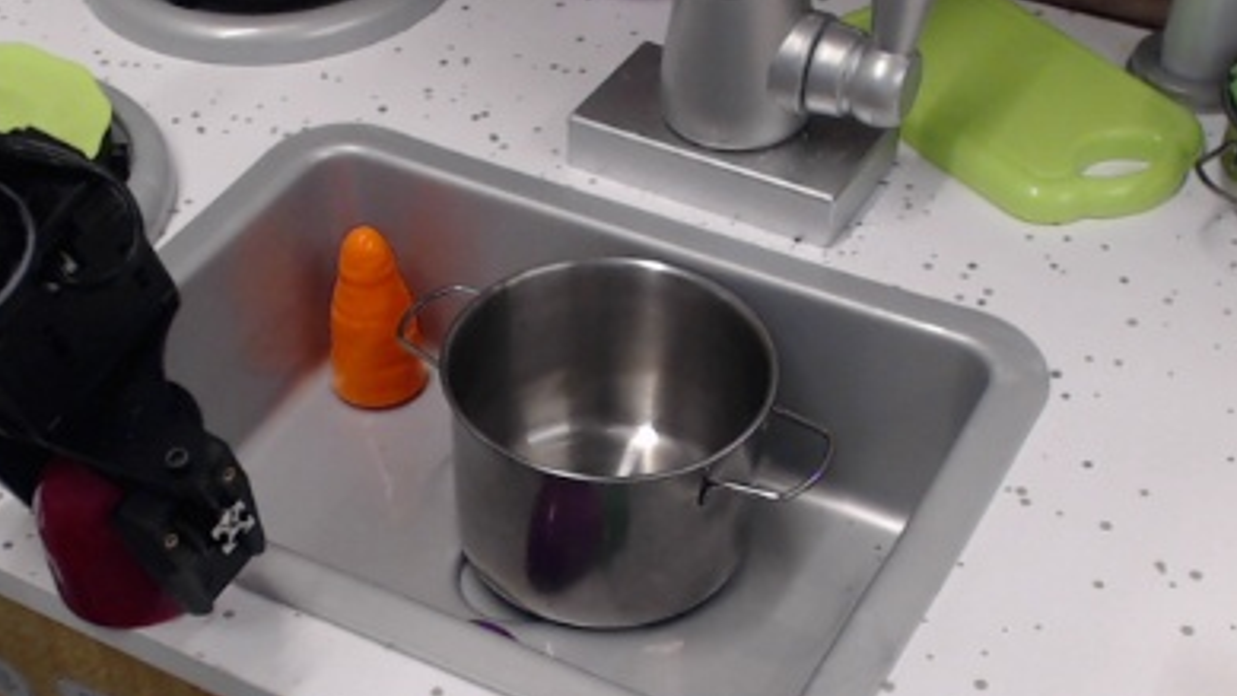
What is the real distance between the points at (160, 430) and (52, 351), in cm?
2.8
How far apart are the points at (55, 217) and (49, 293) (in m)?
0.02
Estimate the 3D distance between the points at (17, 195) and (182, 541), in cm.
8.3
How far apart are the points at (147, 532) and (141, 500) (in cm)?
0.8
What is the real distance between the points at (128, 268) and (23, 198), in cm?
2.9
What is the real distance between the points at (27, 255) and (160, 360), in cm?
4.7
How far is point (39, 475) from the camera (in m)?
0.49
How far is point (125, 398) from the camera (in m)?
0.42
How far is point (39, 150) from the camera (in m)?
0.40
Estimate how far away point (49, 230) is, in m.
0.39
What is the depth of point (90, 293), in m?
0.41
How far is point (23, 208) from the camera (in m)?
0.39
